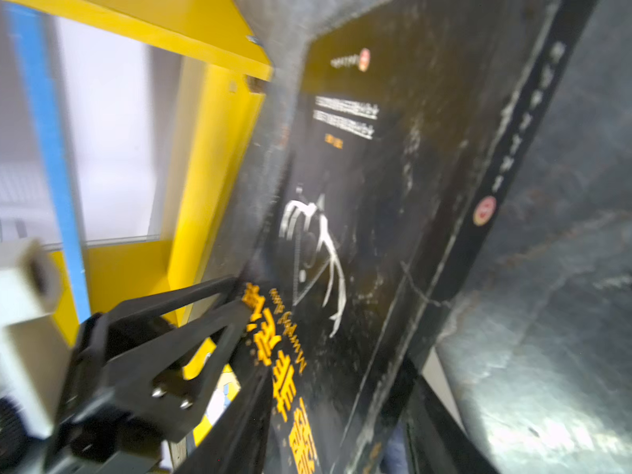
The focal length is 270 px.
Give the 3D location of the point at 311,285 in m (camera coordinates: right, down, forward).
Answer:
(-0.001, 0.021, 0.128)

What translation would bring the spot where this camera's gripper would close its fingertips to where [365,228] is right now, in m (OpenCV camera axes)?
(0.013, -0.051, 0.001)

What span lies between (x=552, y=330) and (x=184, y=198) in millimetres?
450

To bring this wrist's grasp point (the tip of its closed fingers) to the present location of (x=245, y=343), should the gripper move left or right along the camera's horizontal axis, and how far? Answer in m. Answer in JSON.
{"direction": "left", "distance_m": 0.053}

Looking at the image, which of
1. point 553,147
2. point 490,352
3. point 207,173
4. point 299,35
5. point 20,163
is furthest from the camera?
point 20,163

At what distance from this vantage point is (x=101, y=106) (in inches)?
20.02

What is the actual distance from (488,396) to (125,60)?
2.031 ft

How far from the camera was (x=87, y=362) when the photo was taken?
0.17 meters

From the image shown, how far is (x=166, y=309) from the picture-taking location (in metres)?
0.20

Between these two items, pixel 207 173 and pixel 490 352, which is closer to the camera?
pixel 490 352

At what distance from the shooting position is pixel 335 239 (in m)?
0.12

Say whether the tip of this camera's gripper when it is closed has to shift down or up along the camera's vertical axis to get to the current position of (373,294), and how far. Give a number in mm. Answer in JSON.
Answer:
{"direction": "up", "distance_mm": 29}

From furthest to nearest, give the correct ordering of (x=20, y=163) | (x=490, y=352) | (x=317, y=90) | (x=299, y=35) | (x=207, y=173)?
(x=20, y=163)
(x=207, y=173)
(x=299, y=35)
(x=317, y=90)
(x=490, y=352)

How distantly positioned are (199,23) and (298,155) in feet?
0.44

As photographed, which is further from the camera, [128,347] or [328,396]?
[128,347]

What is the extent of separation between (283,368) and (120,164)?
0.69 meters

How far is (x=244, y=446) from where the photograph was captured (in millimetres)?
77

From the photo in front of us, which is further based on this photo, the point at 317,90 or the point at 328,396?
the point at 317,90

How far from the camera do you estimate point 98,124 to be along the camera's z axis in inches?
21.15

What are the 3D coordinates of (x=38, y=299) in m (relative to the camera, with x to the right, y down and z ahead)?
(-0.128, 0.027, 0.134)

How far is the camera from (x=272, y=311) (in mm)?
164

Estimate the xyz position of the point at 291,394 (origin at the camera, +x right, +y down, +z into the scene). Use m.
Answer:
(-0.011, 0.071, 0.133)

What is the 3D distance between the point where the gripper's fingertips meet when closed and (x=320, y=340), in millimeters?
22

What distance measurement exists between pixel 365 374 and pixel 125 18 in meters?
0.21

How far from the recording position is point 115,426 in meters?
0.15

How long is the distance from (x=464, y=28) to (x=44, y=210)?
0.91 meters

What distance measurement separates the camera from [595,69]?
2.98 inches
